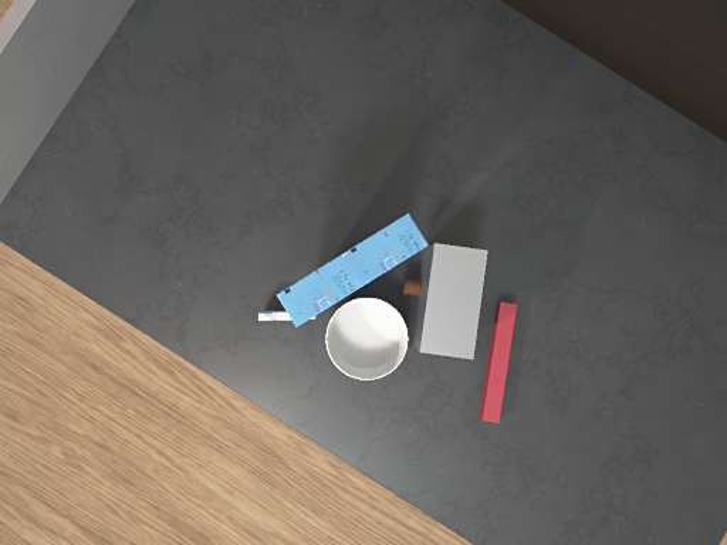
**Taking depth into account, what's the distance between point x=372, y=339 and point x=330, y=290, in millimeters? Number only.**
258

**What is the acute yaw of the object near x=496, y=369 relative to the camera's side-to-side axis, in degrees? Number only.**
81

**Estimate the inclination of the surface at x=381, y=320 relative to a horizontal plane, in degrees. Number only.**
0

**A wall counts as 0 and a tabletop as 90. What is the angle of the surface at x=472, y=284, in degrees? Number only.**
90

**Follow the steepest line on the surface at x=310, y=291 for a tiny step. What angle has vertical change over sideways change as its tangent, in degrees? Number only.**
0

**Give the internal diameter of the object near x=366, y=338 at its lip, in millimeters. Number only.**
100

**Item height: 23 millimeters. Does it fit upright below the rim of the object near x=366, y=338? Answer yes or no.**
Yes

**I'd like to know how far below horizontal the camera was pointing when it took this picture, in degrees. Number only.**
89

